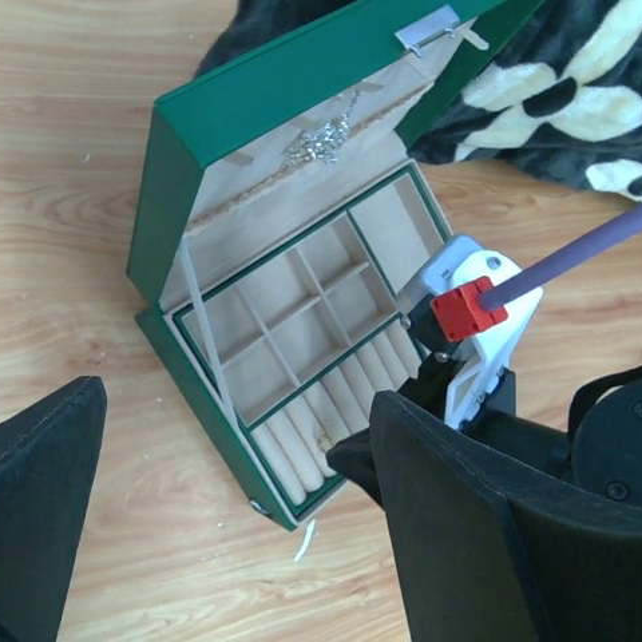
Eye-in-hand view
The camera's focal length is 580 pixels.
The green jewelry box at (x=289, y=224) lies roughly 0.25 meters from the fingertips.
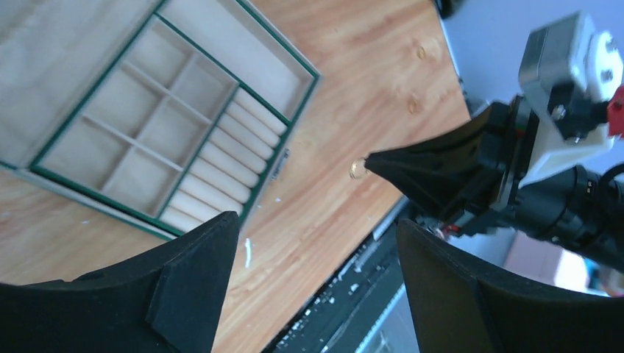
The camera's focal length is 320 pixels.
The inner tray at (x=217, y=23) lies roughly 0.25 meters from the fingertips.
